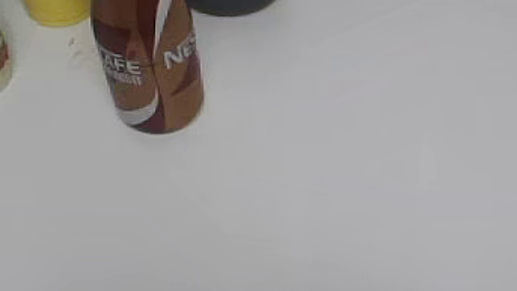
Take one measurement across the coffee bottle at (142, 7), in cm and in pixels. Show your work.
Real size ≈ 5.1 cm
Opposite edges: (91, 16), (184, 0)
Apparent size = √((184 − 91)² + (16 − 0)²) = 94 px
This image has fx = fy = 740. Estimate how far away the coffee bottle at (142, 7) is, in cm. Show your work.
Depth = focal length × real size ÷ apparent size = 740 × 5.1 ÷ 94 = 40.1 cm
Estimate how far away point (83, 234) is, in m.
0.41
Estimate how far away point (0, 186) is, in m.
0.43
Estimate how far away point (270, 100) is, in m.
0.48
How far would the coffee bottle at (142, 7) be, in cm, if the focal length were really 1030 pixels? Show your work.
Depth = focal length × real size ÷ apparent size = 1030 × 5.1 ÷ 94 = 55.9 cm
